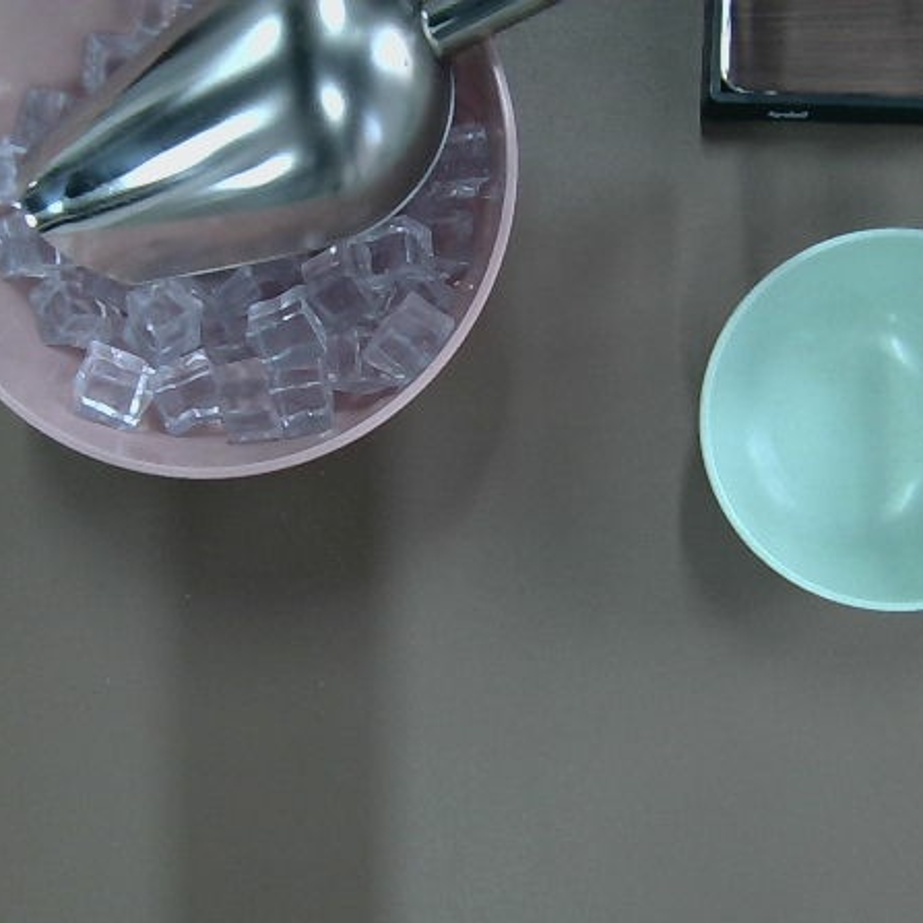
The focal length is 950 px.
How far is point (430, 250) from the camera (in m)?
0.343
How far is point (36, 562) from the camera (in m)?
0.405
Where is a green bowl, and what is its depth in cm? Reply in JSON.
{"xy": [895, 403], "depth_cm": 38.7}
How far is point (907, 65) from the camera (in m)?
0.391
